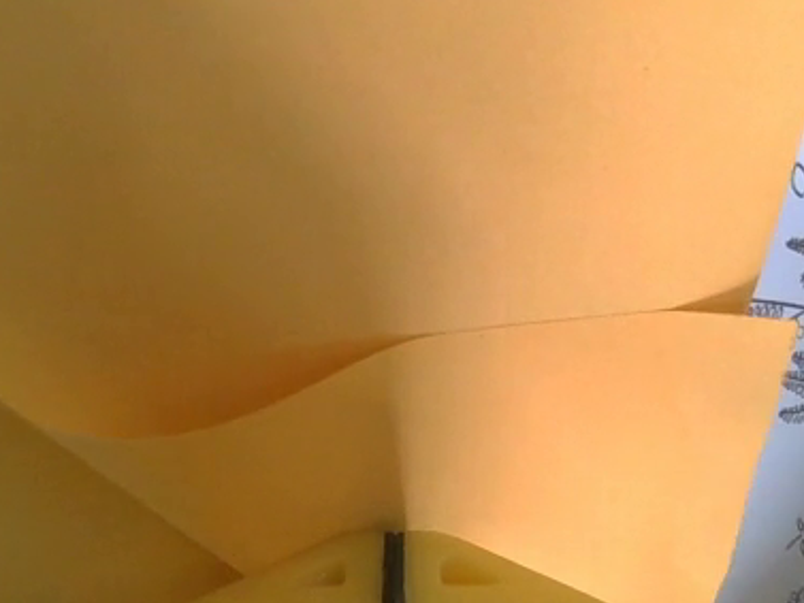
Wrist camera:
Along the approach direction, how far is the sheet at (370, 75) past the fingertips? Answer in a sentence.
The approach depth from the fingertips to the sheet at (370, 75) is about 6 mm.
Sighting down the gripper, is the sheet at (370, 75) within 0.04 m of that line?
no
